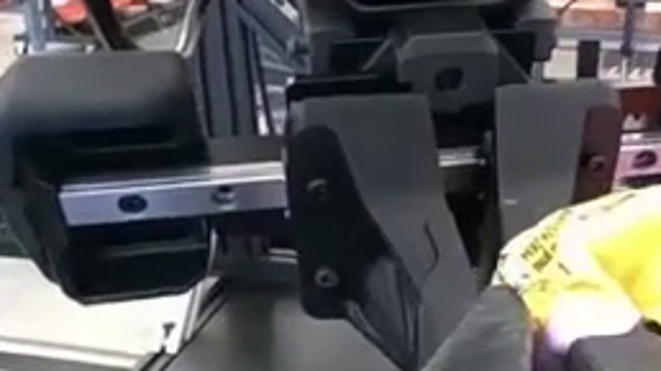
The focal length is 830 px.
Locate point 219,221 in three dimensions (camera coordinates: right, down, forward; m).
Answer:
(-0.025, 0.008, 0.200)

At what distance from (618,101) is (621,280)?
76mm

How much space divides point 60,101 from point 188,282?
0.172ft

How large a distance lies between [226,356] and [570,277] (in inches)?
18.88

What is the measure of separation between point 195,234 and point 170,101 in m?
0.04

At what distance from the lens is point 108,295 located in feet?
0.66

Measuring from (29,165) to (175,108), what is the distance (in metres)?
0.03

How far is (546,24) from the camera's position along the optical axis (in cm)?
19.5

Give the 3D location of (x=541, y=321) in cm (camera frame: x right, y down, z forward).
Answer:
(2.5, 1.6, 9.4)

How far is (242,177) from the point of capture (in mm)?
193

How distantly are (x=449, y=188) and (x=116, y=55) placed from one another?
0.250 ft

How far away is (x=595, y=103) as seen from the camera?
17.0cm

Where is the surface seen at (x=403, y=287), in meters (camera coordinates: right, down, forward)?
(0.015, 0.021, 0.171)

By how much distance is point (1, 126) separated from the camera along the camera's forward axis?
17.8cm

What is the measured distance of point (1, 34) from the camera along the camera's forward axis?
414.7 centimetres

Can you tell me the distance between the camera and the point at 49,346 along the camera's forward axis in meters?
2.16

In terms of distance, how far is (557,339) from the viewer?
91 millimetres

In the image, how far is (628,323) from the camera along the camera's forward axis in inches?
3.44
